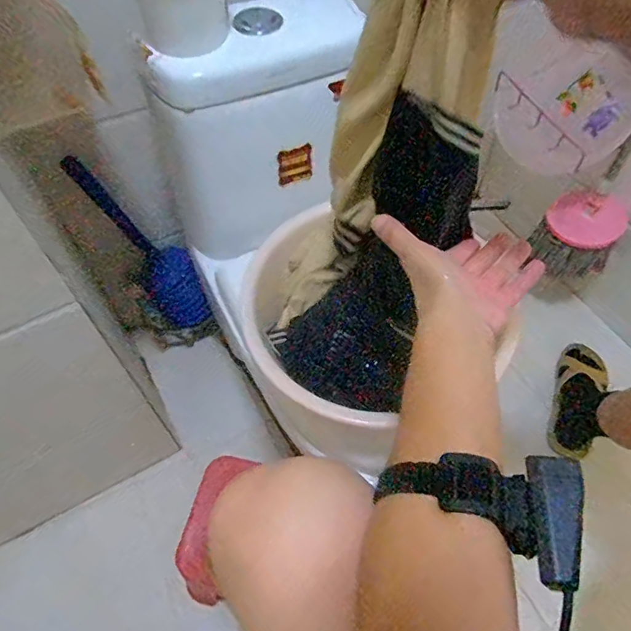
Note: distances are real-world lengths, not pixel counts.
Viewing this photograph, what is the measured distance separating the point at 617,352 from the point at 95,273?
1.28 m

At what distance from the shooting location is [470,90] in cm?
101.8

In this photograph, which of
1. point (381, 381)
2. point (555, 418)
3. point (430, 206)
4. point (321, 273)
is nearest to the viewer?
point (430, 206)

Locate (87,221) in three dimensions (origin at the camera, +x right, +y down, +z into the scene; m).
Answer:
(-0.446, -0.183, 0.955)

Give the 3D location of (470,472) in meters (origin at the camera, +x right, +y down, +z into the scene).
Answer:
(0.092, 0.093, 0.290)

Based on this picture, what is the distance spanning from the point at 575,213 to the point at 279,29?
776mm

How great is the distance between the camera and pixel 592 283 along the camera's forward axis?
122.1cm

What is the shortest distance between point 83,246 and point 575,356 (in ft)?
3.73

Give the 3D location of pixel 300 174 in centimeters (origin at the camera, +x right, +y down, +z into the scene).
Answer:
(-2.5, -23.5, 81.5)

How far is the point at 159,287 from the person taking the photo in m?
1.07

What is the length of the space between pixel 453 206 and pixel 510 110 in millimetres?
679

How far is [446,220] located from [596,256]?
853 millimetres

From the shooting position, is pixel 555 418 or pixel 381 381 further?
pixel 555 418

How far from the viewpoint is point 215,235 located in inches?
39.42

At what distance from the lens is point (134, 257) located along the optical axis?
102.4 cm

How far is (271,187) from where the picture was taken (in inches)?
34.64

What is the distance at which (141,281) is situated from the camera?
1.06 meters

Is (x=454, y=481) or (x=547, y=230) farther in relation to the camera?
(x=547, y=230)

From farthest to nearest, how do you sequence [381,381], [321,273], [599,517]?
[599,517], [321,273], [381,381]

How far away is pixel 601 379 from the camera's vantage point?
114.3cm

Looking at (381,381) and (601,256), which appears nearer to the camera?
(381,381)

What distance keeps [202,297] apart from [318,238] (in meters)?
0.46

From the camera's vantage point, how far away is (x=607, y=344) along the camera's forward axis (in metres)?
1.29
